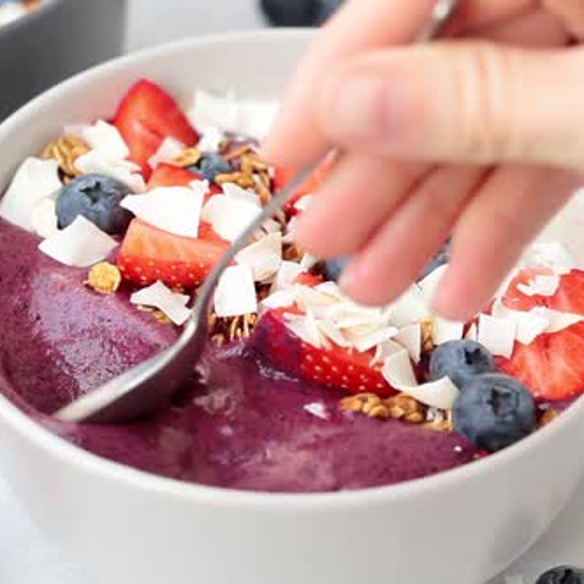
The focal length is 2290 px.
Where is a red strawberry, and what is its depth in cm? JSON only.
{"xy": [317, 357], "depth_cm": 48.6}
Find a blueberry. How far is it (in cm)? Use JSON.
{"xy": [495, 412], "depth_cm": 46.9}
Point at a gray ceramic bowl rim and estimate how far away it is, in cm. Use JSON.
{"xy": [201, 489], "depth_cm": 45.1}
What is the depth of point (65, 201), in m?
0.527
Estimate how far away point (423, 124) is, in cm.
38.0
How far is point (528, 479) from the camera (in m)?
0.465
